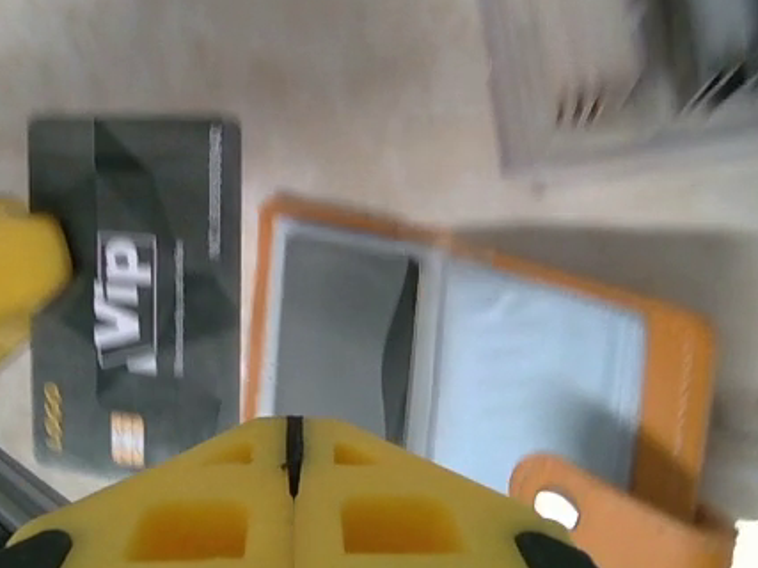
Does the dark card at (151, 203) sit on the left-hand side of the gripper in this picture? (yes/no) yes
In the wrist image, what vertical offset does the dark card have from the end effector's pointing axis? up: 3 millimeters
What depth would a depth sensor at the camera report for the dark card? 155 millimeters
